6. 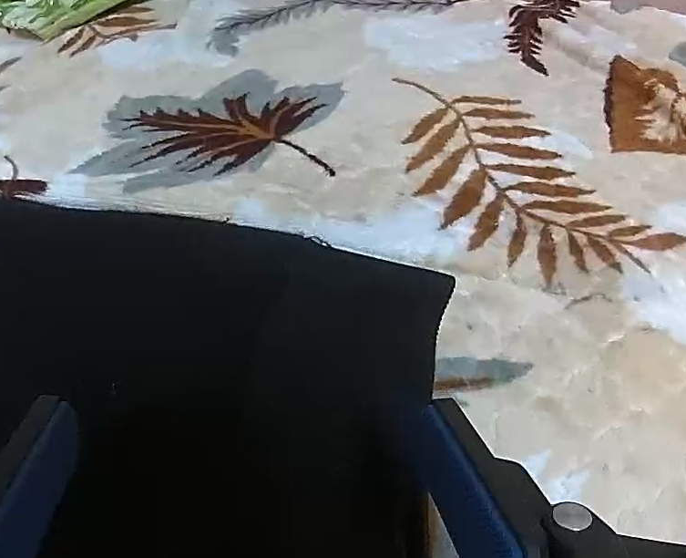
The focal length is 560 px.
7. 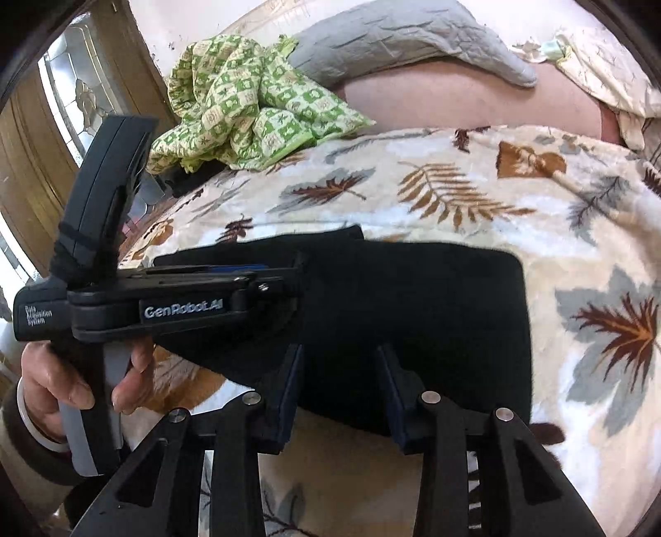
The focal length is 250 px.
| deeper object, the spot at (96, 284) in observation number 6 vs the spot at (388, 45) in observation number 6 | the spot at (388, 45) in observation number 6 |
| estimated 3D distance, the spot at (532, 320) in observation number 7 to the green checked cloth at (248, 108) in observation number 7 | 61.2 centimetres |
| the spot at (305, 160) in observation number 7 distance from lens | 44.8 centimetres |
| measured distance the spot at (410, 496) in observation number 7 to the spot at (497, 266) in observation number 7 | 14.0 centimetres |
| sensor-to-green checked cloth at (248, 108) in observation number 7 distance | 43.8 centimetres |
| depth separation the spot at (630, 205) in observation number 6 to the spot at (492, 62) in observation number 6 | 9.0 centimetres |
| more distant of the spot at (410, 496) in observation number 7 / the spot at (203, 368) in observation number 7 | the spot at (203, 368) in observation number 7 |
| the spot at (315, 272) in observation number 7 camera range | 17.8 centimetres |
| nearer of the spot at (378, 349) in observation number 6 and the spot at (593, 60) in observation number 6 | the spot at (378, 349) in observation number 6 |
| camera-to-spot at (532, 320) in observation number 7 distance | 13.7 centimetres |
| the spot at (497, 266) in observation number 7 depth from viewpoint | 13.2 centimetres |
